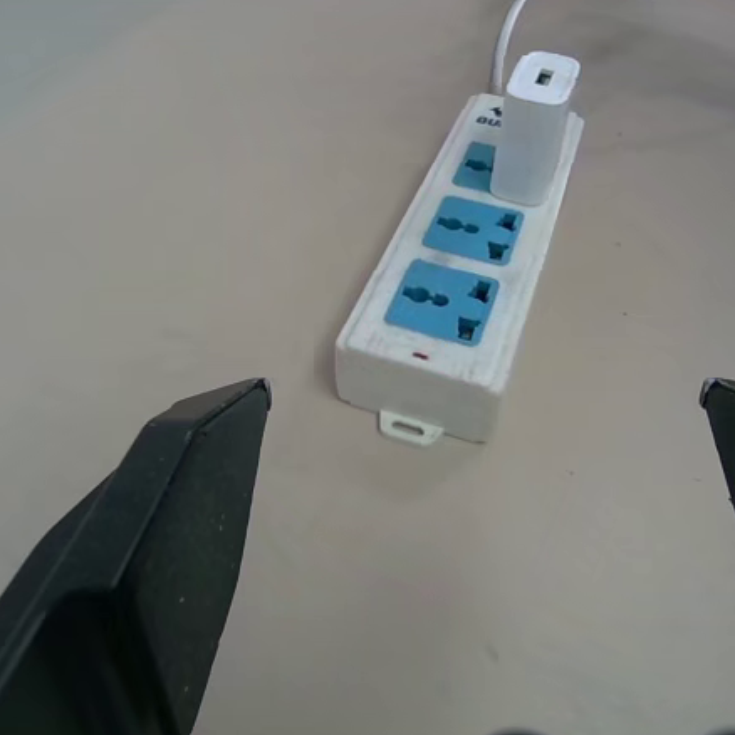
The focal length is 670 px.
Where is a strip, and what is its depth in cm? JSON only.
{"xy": [463, 276], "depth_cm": 23.3}
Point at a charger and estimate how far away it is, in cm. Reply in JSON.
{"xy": [531, 128], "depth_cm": 23.9}
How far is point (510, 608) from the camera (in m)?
0.194
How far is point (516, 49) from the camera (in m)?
0.404
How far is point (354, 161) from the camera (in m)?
0.325
